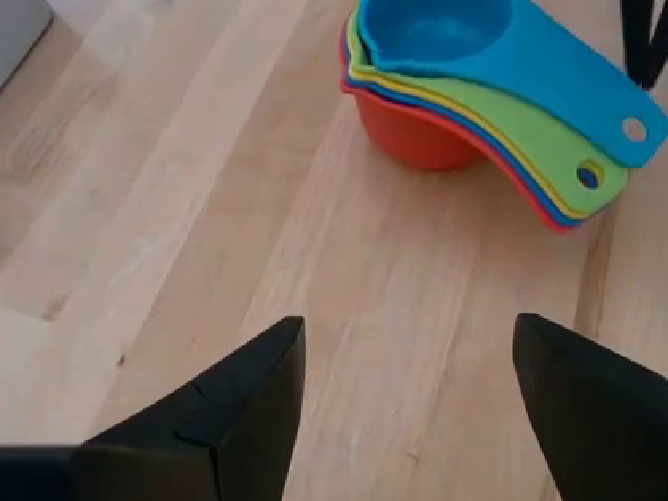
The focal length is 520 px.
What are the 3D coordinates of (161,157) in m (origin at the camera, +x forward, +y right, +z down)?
(0.293, -0.095, -0.052)

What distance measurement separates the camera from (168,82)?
1.047 feet

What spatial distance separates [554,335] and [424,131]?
0.489ft

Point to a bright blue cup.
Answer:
(442, 21)

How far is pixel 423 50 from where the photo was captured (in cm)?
23.1

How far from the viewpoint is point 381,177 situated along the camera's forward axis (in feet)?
0.85

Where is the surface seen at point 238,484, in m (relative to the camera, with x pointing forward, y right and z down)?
(0.067, -0.012, 0.030)

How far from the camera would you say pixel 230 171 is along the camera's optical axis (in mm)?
279

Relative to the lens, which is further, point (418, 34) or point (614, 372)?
point (418, 34)

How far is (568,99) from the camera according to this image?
0.606 feet

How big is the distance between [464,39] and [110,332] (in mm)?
213

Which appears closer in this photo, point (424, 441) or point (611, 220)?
point (424, 441)

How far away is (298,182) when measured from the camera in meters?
0.27

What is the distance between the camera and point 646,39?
0.611ft

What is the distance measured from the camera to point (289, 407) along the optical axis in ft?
0.30

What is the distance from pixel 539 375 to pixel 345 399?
5.23 inches

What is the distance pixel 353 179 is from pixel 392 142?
0.03 metres

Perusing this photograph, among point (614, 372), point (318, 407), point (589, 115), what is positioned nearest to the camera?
point (614, 372)
